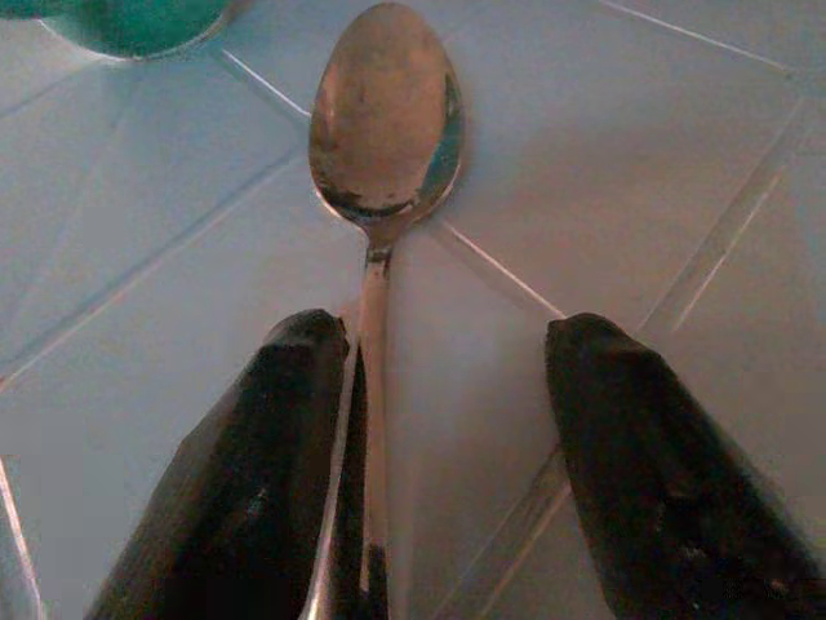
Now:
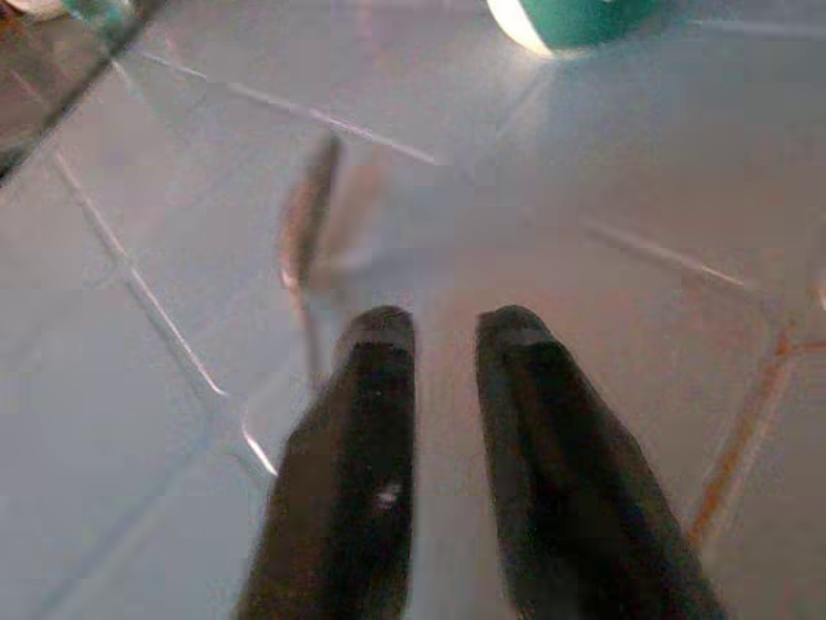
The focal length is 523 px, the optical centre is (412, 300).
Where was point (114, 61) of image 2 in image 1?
out of view
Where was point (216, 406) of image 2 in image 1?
out of view
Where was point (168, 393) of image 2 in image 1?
out of view
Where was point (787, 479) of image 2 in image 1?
out of view
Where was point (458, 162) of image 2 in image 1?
out of view
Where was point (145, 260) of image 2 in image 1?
out of view
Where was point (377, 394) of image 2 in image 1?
on the gripper
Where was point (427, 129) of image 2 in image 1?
out of view
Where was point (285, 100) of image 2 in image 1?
out of view
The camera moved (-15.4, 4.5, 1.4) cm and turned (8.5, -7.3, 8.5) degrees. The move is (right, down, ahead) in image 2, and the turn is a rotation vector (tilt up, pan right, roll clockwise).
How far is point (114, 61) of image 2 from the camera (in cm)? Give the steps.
In image 1: out of view, so can't triangulate
Estimated depth ≈ 45.3 cm
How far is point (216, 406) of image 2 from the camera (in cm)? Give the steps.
In image 1: out of view, so can't triangulate
Estimated depth ≈ 13.9 cm
